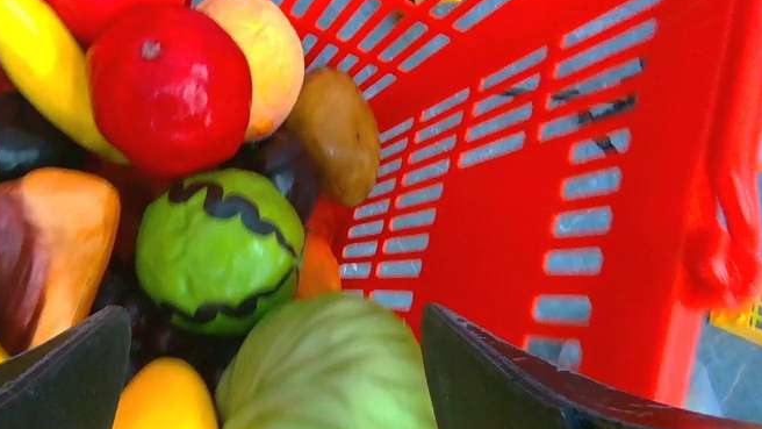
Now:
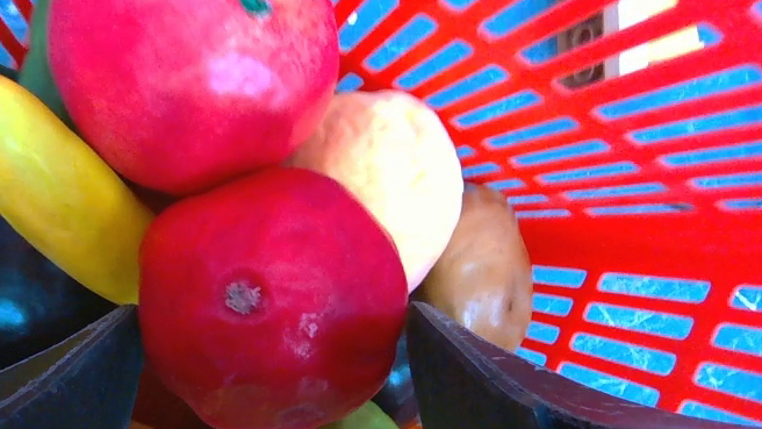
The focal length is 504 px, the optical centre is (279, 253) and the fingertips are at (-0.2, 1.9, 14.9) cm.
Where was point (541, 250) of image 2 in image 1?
[385, 116]
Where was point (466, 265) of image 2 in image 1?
[320, 108]
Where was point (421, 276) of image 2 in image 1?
[281, 104]
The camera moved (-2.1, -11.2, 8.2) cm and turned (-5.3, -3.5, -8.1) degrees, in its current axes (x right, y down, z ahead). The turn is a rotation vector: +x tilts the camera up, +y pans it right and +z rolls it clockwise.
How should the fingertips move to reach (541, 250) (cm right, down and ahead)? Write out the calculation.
Match in image 1: (385, 116)
Lens distortion: small
Without the rotation = (385, 116) rotated by (5.3, 3.5, 8.1) degrees = (444, 81)
Parallax in y = 81 - 250 = -169 px
Pixels from centre = 81 - 253 = -172 px
Depth = (focal length * move down - pixels from centre * move ahead) / parallax = (504 * (-11.2) - (-172) * 8.2) / (-169) = (-5644.8 - (-1410.4)) / (-169) = -4234.4 / (-169) = 25.1 cm
Right of the camera = (x - centre x) * depth / focal length = (541 - 279) * 25.1 / 504 = 13.0 cm
Down from the camera = (y - centre y) * depth / focal length = (250 - 253) * 25.1 / 504 = -0.1 cm
From the fingertips = (right, down, depth) - fingertips = (13.0, -0.1, 25.1) - (-0.2, 1.9, 14.9) = (13.2, -2.0, 10.2) cm
If I closed now, would that point be between the fingertips? no
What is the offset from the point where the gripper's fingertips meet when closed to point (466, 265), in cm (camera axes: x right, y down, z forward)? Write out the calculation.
Match in image 1: (320, 108)
Lens distortion: small
Without the rotation = (320, 108) rotated by (5.3, 3.5, 8.1) degrees = (377, 65)
Parallax in y = 65 - 265 = -200 px
Pixels from centre = 65 - 253 = -188 px
Depth = (focal length * move down - pixels from centre * move ahead) / parallax = (504 * (-11.2) - (-188) * 8.2) / (-200) = (-5644.8 - (-1541.6)) / (-200) = -4103.2 / (-200) = 20.5 cm
Right of the camera = (x - centre x) * depth / focal length = (466 - 279) * 20.5 / 504 = 7.6 cm
Down from the camera = (y - centre y) * depth / focal length = (265 - 253) * 20.5 / 504 = 0.5 cm
From the fingertips = (right, down, depth) - fingertips = (7.6, 0.5, 20.5) - (-0.2, 1.9, 14.9) = (7.8, -1.4, 5.6) cm
If I closed now, would that point be between the fingertips? no
